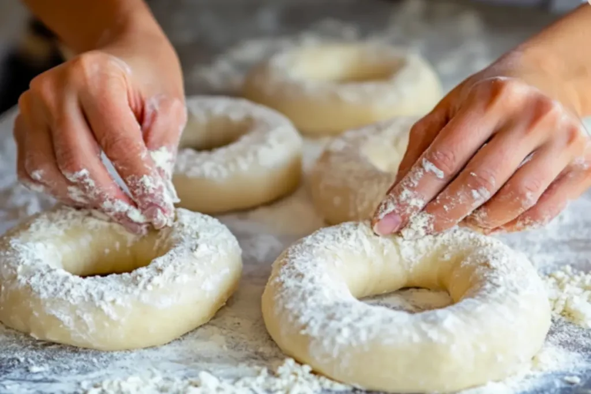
Question: Report the depth value at the raw bagel dough ring at pixel [344, 85].
Answer: 68.7 cm

Question: In this picture, how far from the camera is point [29, 60]?
Answer: 80.0 cm

Question: Next: point [272, 21] or point [247, 111], which is closer to the camera?
Answer: Point [247, 111]

Question: Where along the depth axis is point [65, 192], counting from the camera?
Answer: 52.3 cm

